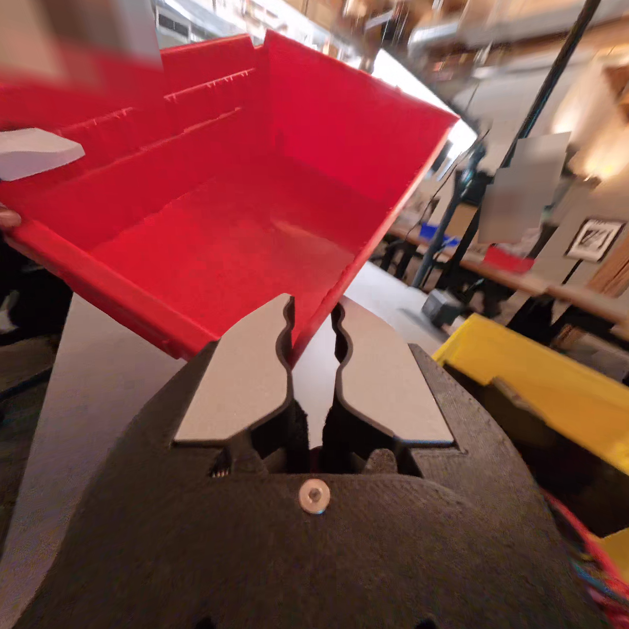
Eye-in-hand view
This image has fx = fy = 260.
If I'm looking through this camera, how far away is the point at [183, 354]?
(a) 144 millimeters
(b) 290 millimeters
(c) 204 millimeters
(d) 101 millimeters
a
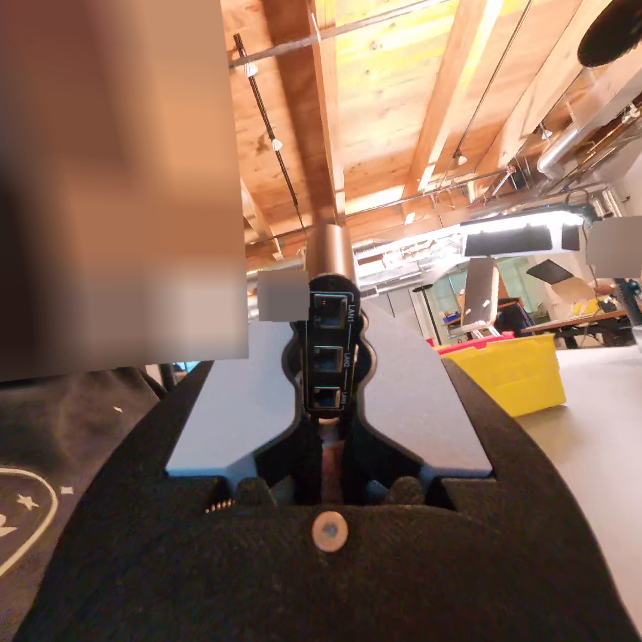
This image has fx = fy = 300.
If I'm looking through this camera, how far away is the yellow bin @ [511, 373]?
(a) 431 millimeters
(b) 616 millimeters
a
